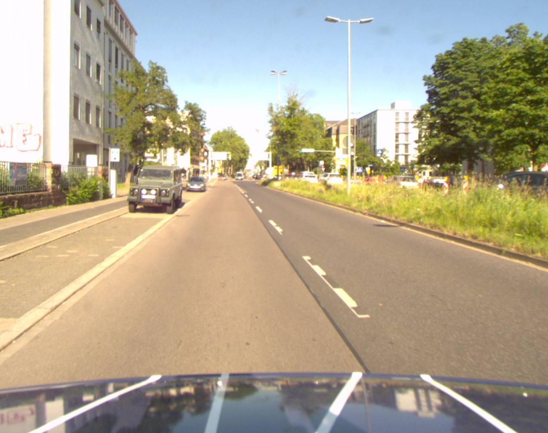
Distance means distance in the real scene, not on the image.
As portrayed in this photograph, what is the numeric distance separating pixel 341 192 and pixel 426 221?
9.33 meters

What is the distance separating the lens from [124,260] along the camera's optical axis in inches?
303

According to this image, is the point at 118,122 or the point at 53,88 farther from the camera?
the point at 118,122

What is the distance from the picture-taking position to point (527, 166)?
147 ft

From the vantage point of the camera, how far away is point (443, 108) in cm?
4467

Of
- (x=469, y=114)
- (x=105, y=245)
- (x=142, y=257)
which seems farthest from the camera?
(x=469, y=114)

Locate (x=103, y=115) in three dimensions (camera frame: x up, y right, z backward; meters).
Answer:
(8.47, -14.54, -30.70)

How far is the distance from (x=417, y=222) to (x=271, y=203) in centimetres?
1110

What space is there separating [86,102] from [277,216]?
19.8 metres

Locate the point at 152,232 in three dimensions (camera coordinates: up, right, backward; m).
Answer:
(-0.46, -3.60, -11.07)

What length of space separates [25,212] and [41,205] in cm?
131

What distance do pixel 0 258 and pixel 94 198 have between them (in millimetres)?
13200

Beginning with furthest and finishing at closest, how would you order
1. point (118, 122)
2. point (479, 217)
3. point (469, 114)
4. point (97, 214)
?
point (469, 114) → point (118, 122) → point (97, 214) → point (479, 217)

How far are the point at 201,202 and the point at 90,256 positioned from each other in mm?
15550

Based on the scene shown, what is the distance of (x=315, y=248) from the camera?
8828 mm

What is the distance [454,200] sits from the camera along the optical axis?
42.5 feet

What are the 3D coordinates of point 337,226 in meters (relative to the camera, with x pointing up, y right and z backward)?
(-0.25, 1.88, -12.63)

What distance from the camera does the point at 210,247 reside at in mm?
8979

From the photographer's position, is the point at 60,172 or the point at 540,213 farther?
the point at 60,172

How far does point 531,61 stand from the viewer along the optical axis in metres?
31.6

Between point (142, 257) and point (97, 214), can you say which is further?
point (97, 214)

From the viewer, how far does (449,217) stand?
10341 millimetres

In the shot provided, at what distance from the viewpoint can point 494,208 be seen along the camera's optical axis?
423 inches
